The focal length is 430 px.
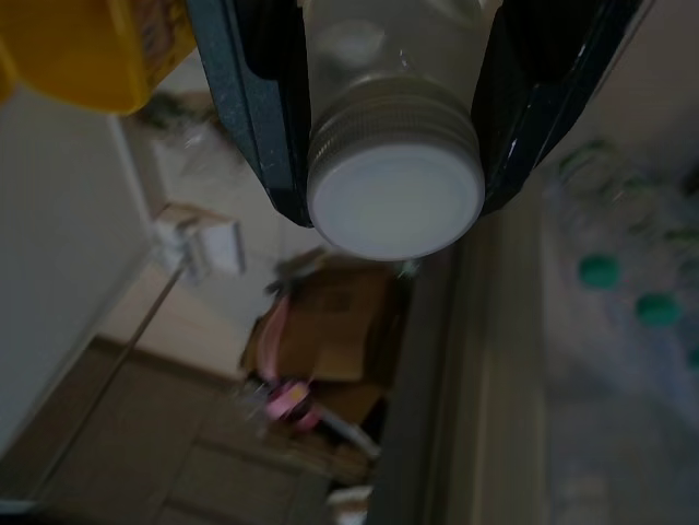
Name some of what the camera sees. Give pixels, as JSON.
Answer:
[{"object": "clear bottle", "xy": [393, 66]}, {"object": "green-capped bottles", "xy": [597, 270]}]

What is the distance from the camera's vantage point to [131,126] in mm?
1035

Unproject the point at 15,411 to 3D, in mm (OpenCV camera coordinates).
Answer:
(-737, 316, 943)

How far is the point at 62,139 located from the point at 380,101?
3.319ft

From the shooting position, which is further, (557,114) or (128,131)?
(128,131)

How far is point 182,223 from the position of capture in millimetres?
1249

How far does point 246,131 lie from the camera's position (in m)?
0.070

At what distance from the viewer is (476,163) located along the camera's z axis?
7.5 cm

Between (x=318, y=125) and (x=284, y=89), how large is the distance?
0.017 meters

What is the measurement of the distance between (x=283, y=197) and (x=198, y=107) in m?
1.033

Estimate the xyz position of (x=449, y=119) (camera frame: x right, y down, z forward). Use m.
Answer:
(0.018, -0.026, 0.076)

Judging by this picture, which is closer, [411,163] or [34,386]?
[411,163]

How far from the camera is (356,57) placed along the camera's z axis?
0.277 feet

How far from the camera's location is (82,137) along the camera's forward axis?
35.84 inches

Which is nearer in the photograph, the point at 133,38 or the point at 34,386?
the point at 133,38

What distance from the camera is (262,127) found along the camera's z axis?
69 mm

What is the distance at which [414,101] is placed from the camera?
0.077 m

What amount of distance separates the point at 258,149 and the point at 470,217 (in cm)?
4.2
